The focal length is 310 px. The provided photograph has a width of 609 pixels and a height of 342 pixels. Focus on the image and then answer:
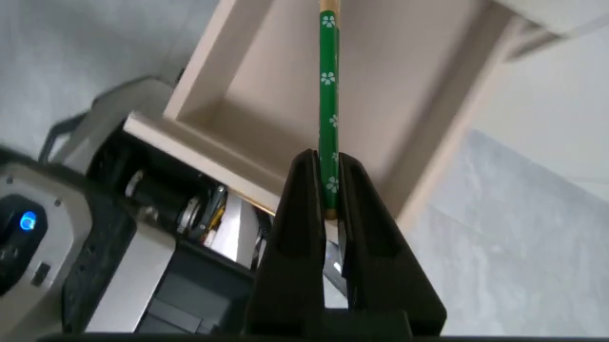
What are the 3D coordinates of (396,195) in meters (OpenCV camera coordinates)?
(0.146, 0.039, 0.479)

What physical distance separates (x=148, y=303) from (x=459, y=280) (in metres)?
0.896

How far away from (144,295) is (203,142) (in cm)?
19.8

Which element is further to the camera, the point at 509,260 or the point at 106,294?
the point at 509,260

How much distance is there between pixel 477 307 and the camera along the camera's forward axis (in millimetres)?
949

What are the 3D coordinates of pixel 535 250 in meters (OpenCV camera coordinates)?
(0.695, 0.239, 0.915)

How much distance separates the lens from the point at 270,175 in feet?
1.418

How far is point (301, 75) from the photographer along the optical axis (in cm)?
55.7

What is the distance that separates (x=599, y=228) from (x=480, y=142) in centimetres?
43.0

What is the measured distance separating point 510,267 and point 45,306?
3.591ft

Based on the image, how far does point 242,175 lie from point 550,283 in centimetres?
103.7

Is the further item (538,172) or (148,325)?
(538,172)

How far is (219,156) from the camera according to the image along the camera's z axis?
406 mm

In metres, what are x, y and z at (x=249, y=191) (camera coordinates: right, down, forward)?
(-0.064, 0.026, 0.382)

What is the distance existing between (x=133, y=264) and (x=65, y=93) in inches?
32.90

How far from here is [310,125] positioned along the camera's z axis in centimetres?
56.2

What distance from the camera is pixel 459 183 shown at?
2.961ft

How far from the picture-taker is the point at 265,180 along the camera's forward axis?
0.408 m

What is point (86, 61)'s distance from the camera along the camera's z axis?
0.906 metres

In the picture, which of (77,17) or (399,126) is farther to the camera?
(77,17)

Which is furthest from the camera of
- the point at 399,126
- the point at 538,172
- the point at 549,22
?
the point at 538,172

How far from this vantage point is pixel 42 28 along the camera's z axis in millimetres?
903

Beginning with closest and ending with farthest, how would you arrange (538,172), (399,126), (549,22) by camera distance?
(549,22), (399,126), (538,172)
